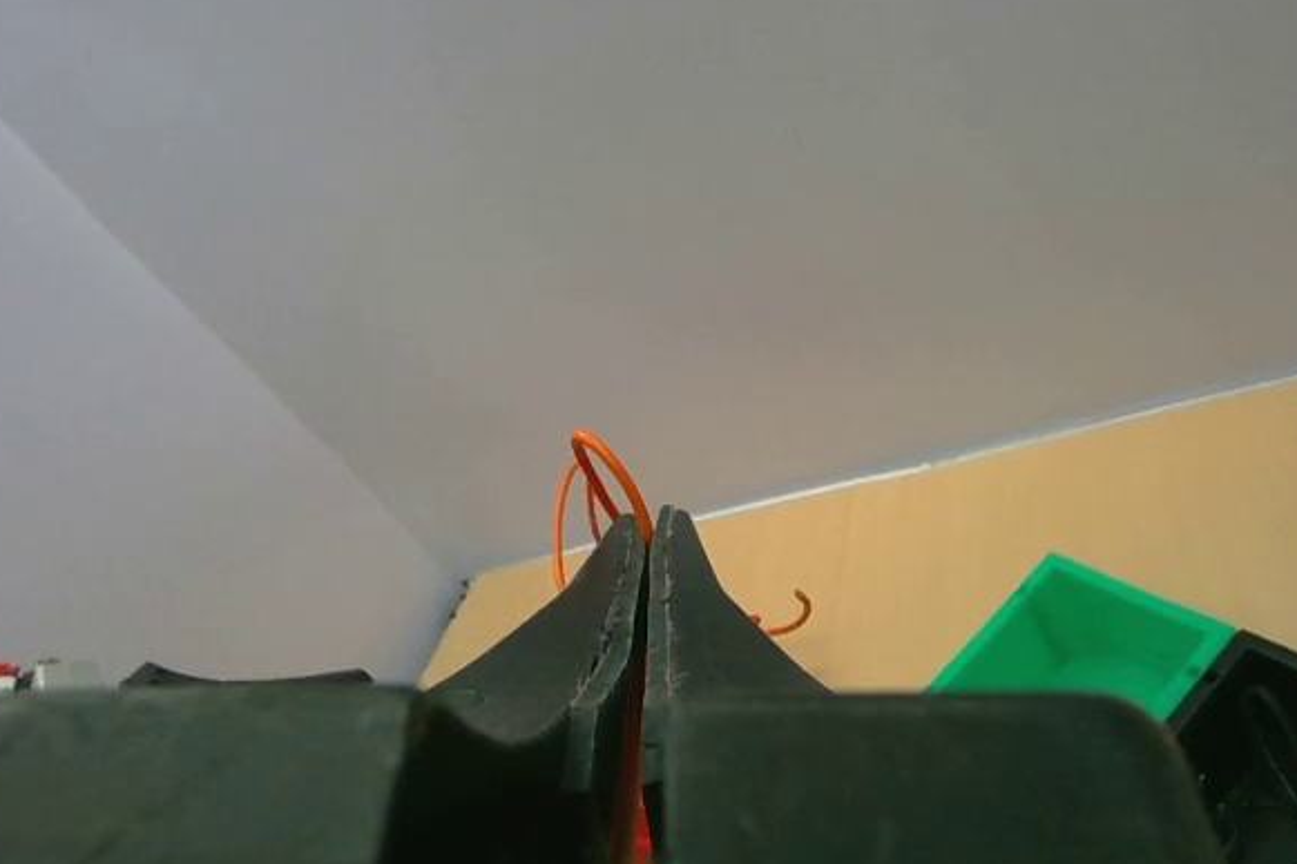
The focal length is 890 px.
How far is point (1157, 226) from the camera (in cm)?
62.4
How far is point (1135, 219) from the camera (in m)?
0.624
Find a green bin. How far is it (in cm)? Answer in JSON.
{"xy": [1074, 630], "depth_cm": 56.9}
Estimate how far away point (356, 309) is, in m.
0.856
